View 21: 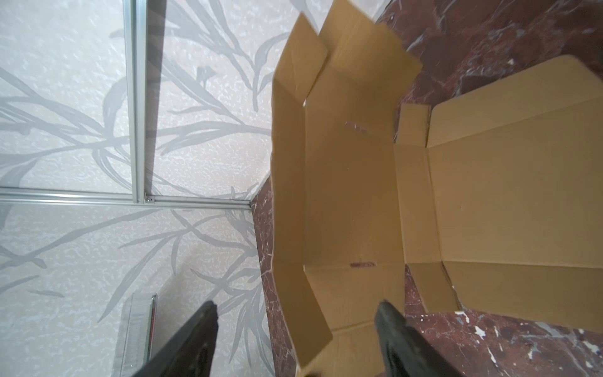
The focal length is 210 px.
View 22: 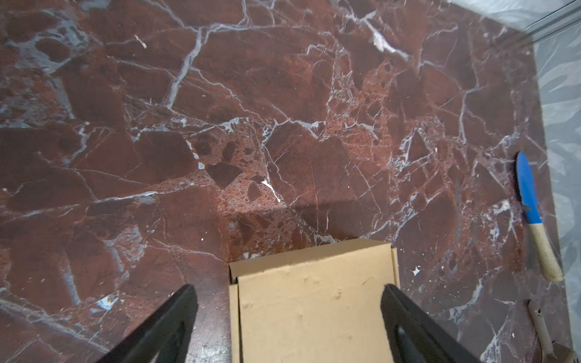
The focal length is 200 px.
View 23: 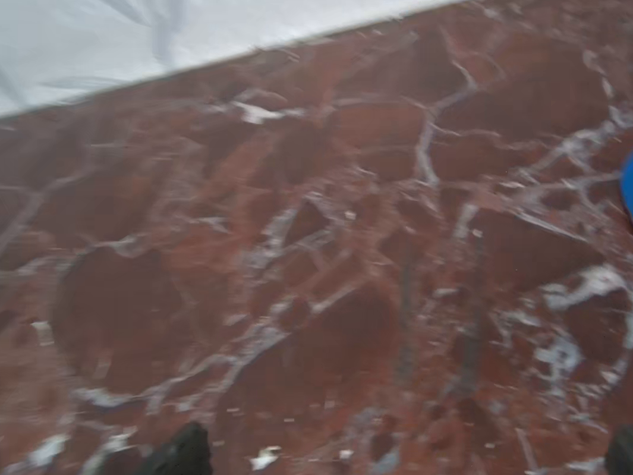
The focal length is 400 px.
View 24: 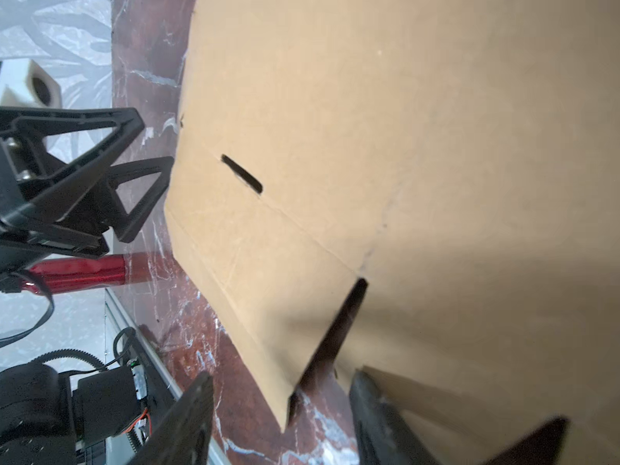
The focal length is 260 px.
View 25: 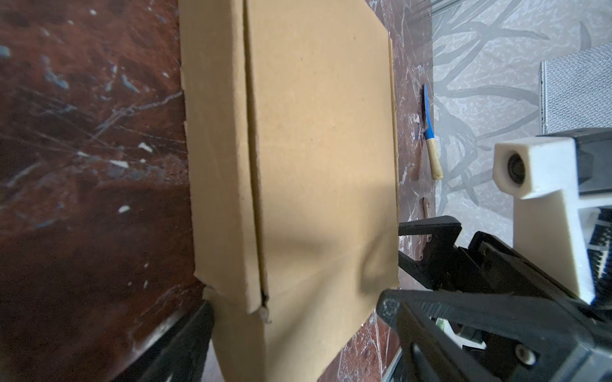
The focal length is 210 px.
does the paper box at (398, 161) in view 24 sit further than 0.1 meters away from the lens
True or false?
false
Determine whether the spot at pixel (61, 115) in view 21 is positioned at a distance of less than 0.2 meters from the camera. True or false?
false
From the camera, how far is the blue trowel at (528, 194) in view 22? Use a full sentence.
Along the camera's viewing axis, the blue trowel at (528, 194) in view 22 is 0.368 meters out.
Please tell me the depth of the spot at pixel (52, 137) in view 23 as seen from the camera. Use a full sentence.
The camera sees the spot at pixel (52, 137) in view 23 at a depth of 0.521 meters.
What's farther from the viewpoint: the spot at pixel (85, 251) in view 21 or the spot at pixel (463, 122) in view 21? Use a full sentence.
Checking the spot at pixel (85, 251) in view 21 against the spot at pixel (463, 122) in view 21, the farther from the camera turns out to be the spot at pixel (85, 251) in view 21.
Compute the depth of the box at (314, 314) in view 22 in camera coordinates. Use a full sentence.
The depth of the box at (314, 314) in view 22 is 0.167 meters.
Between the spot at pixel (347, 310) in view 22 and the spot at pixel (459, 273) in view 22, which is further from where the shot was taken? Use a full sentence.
Of the spot at pixel (459, 273) in view 22 and the spot at pixel (347, 310) in view 22, the one sitting further away is the spot at pixel (459, 273) in view 22.
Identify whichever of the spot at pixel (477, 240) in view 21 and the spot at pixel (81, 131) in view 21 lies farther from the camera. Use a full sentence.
Of the spot at pixel (477, 240) in view 21 and the spot at pixel (81, 131) in view 21, the one sitting further away is the spot at pixel (81, 131) in view 21.
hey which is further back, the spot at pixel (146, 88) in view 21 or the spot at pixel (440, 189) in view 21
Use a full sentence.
Measured from the camera, the farther of the spot at pixel (146, 88) in view 21 and the spot at pixel (440, 189) in view 21 is the spot at pixel (146, 88) in view 21.
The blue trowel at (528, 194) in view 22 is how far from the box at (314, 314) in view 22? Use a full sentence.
The blue trowel at (528, 194) in view 22 lies at a distance from the box at (314, 314) in view 22 of about 0.465 meters.
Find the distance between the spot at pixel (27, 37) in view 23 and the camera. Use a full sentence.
The depth of the spot at pixel (27, 37) in view 23 is 0.535 meters.
